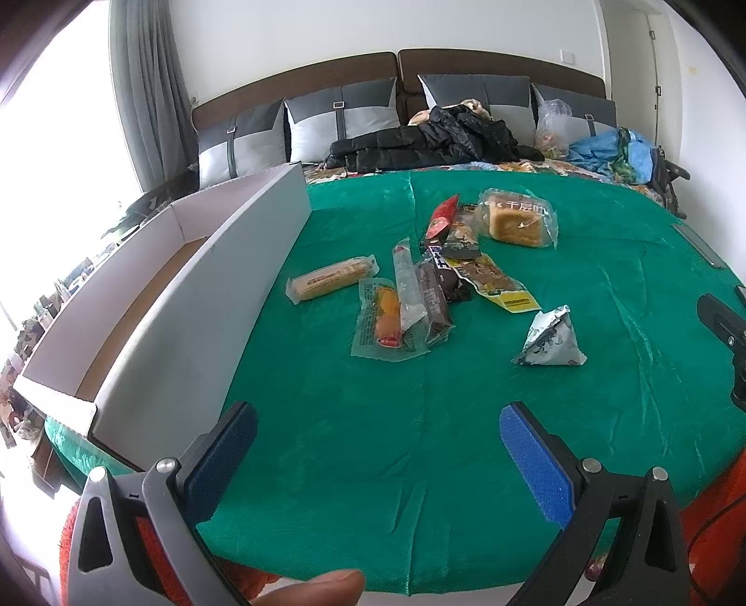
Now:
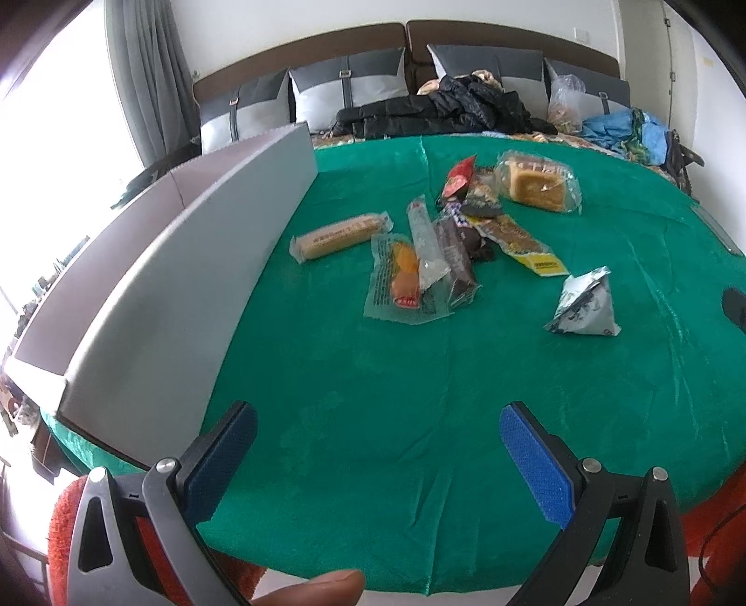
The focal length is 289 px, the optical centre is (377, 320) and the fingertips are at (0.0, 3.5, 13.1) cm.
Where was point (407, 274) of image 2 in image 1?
[390, 317]
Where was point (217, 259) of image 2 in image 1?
[221, 301]
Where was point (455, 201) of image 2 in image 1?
[437, 244]
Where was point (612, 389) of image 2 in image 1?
[574, 414]
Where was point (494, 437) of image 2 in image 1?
[462, 456]
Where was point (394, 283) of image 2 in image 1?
[378, 325]
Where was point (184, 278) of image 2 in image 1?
[194, 318]
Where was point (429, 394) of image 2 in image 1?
[406, 421]
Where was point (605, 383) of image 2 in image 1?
[568, 409]
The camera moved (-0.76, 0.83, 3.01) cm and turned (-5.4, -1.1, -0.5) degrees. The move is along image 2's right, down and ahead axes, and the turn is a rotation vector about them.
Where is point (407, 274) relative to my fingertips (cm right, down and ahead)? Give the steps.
Same point in image 1: (390, 317)
Lens distortion: small
Corrected for the turn = (390, 317) rotated by (5.4, 1.1, 0.5) degrees = (396, 290)
Shift in y = 290 − 274 = 16 px
Pixels from centre = 290 − 320 = -30 px
Depth = (focal length × move down − pixels from centre × move ahead) ÷ shift = (289 × 0.83 − (-30) × 3.01) ÷ 16 = (239.87 − (-90.3)) ÷ 16 = 330.17 ÷ 16 = 20.6 cm
Right of the camera = (x − centre x) × depth ÷ focal length = (407 − 377) × 20.6 ÷ 289 = 2.1 cm
Down from the camera = (y − centre y) × depth ÷ focal length = (274 − 320) × 20.6 ÷ 289 = -3.3 cm
From the fingertips = (right, down, depth) − fingertips = (2.1, -3.3, 20.6) − (0.0, 3.5, 13.1) = (2.1, -6.8, 7.5) cm
Between the fingers? no
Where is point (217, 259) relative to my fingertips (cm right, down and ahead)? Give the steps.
Same point in image 1: (221, 301)
Lens distortion: too large to triangulate
Depth by eye ≈ 19.6 cm
Right of the camera ≈ -12.5 cm
Down from the camera ≈ -4.8 cm
From the fingertips = (right, down, depth) − fingertips = (-12.5, -4.8, 19.6) − (0.0, 3.5, 13.1) = (-12.5, -8.3, 6.5) cm
Between the fingers? no
